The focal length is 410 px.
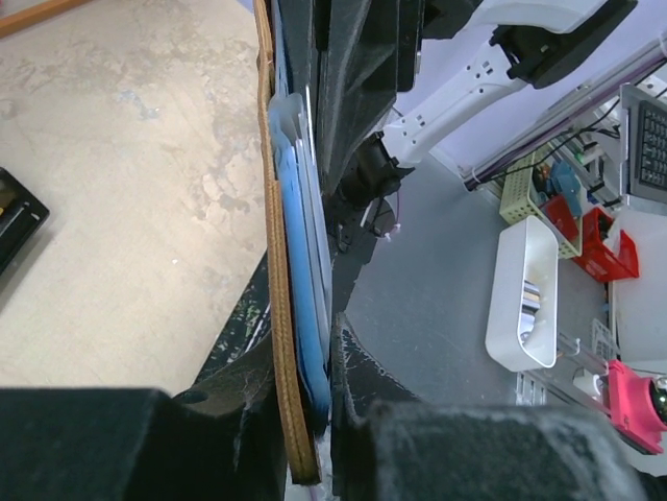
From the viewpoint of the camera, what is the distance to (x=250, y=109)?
2.260 feet

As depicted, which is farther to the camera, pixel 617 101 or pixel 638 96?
pixel 617 101

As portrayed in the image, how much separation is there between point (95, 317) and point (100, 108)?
0.292m

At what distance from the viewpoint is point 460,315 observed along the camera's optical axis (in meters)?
0.763

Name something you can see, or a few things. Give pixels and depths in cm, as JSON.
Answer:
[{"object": "credit cards", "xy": [304, 292], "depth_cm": 8.3}]

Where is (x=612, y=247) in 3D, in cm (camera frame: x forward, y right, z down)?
(282.5, 192.6, -4.4)

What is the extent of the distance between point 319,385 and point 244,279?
1.641 ft

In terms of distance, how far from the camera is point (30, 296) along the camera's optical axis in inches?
16.78

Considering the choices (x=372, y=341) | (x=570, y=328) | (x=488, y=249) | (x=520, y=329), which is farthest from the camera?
(x=570, y=328)

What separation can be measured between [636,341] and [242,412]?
10.896 feet

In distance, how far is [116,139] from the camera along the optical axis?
1.779 ft

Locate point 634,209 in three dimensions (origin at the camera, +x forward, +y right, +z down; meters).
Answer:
(0.624, 0.460, -0.070)

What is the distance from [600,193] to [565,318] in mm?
1474

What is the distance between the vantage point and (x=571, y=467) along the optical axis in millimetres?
30

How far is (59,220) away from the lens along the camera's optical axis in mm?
468

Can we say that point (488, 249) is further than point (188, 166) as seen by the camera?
Yes

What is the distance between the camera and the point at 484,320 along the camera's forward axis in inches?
31.29

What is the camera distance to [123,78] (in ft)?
1.911
